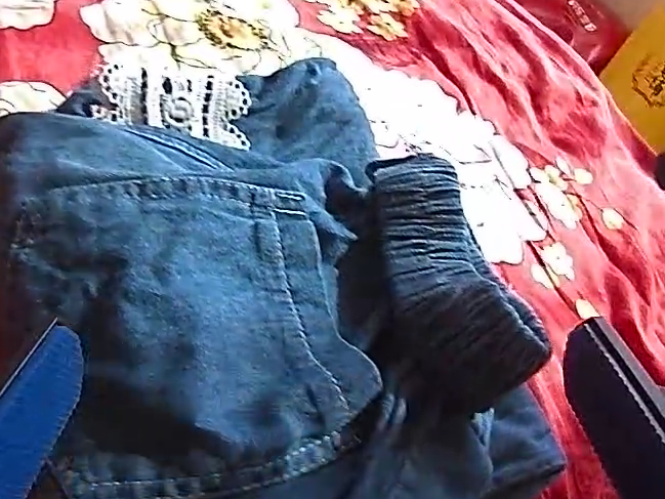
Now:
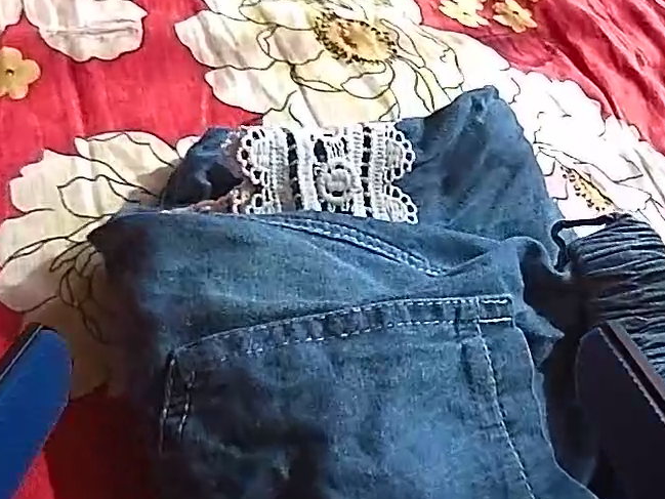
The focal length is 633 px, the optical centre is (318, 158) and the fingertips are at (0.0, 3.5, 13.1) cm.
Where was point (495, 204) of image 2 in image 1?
[321, 149]
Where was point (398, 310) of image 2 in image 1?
[199, 184]
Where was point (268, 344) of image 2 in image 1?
[96, 197]
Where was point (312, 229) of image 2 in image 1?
[150, 136]
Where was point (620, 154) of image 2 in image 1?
[471, 142]
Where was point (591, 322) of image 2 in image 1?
[383, 228]
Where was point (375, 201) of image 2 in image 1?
[212, 132]
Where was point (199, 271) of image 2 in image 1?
[55, 148]
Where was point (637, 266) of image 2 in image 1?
[425, 185]
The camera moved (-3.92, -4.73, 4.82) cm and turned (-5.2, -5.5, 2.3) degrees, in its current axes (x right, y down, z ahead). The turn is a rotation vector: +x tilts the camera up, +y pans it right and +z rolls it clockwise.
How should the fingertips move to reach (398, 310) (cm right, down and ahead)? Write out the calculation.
Match in image 1: (199, 184)
Lens distortion: small
Corrected for the turn = (199, 184) rotated by (5.2, 5.5, -2.3) degrees = (261, 130)
Disparity in y = 130 - 310 = -180 px
Pixels from centre = 130 - 158 = -28 px
Depth = (focal length · move down - pixels from centre · move ahead) / disparity = (633 · (-4.73) - (-28) · 4.82) / (-180) = (-2994.09 - (-134.96)) / (-180) = -2859.13 / (-180) = 15.9 cm
Right of the camera = (x - centre x) · depth / focal length = (398 - 318) · 15.9 / 633 = 2.0 cm
Down from the camera = (y - centre y) · depth / focal length = (310 - 158) · 15.9 / 633 = 3.8 cm
From the fingertips = (right, down, depth) - fingertips = (2.0, 3.8, 15.9) - (0.0, 3.5, 13.1) = (2.0, 0.3, 2.8) cm
If I closed now, would that point be between the fingertips? no
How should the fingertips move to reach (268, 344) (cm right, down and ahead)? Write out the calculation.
Match in image 1: (96, 197)
Lens distortion: small
Corrected for the turn = (96, 197) rotated by (5.2, 5.5, -2.3) degrees = (163, 147)
Disparity in y = 147 - 344 = -197 px
Pixels from centre = 147 - 158 = -11 px
Depth = (focal length · move down - pixels from centre · move ahead) / disparity = (633 · (-4.73) - (-11) · 4.82) / (-197) = (-2994.09 - (-53.02)) / (-197) = -2941.07 / (-197) = 14.9 cm
Right of the camera = (x - centre x) · depth / focal length = (268 - 318) · 14.9 / 633 = -1.2 cm
Down from the camera = (y - centre y) · depth / focal length = (344 - 158) · 14.9 / 633 = 4.4 cm
From the fingertips = (right, down, depth) - fingertips = (-1.2, 4.4, 14.9) - (0.0, 3.5, 13.1) = (-1.2, 0.9, 1.8) cm
If I closed now, would that point be between the fingertips? no
